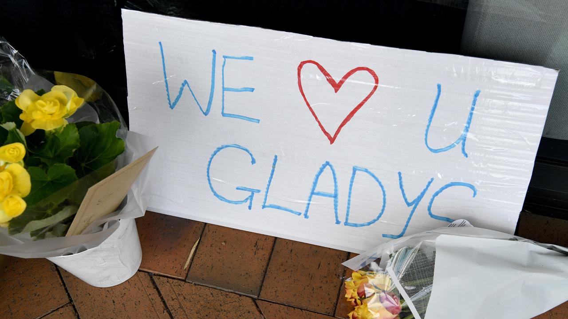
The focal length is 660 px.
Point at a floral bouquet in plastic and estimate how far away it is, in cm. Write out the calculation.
Location: (374, 297)
Edge pixels: (345, 282), (413, 317)
Span in pixels = sqrt((413 - 345)^2 + (317 - 282)^2) = 76 px
Actual span: about 11.5 cm
Depth = focal length * actual span / span in pixels = 660 * 11.5 / 76 = 99.9 cm
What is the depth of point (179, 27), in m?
0.970
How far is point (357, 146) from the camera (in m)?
0.998
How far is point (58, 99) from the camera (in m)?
0.808
